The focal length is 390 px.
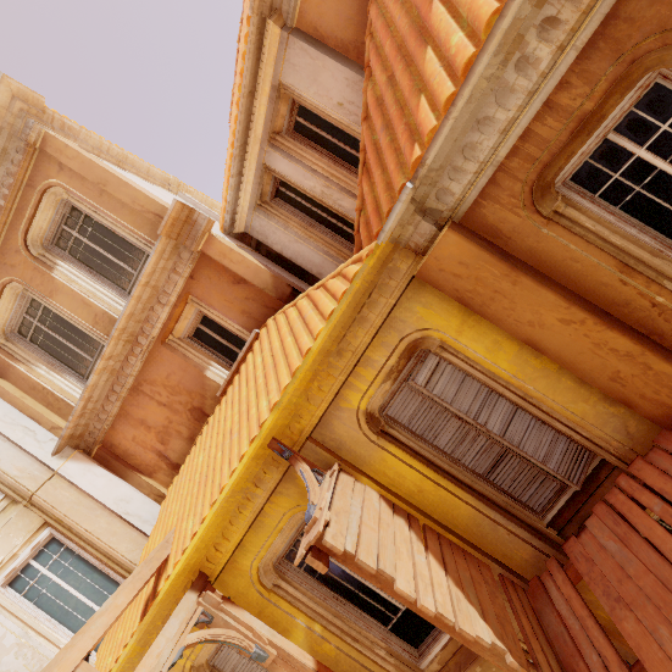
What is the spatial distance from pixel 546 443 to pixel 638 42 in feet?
13.8

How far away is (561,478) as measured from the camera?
5059 millimetres

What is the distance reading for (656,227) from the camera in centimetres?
418

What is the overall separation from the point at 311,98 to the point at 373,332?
4.86 meters

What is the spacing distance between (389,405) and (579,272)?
2.75 meters

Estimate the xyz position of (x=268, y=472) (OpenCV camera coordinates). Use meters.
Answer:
(-0.94, 1.90, 5.33)

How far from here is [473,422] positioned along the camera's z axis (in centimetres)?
511

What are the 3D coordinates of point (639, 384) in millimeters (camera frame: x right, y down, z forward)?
(3486, 569, 4604)

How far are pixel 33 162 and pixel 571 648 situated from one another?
1141cm

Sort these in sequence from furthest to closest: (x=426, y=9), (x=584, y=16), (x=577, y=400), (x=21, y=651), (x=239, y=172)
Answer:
(x=239, y=172) → (x=21, y=651) → (x=577, y=400) → (x=426, y=9) → (x=584, y=16)

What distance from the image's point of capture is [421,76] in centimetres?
400

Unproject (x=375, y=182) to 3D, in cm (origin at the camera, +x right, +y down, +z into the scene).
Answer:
(47, -186, 483)

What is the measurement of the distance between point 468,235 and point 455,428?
258 cm

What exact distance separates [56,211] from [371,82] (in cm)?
689

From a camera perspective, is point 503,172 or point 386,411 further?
point 386,411

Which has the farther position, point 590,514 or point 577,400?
point 590,514

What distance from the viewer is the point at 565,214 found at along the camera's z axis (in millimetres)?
4166

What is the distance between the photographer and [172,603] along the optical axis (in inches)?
224

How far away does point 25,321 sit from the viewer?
8.57m

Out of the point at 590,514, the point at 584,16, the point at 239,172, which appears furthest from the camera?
the point at 239,172

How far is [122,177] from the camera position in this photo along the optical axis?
25.4 feet

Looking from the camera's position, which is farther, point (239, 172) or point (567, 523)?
point (239, 172)

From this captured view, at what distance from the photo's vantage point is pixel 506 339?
4938 mm
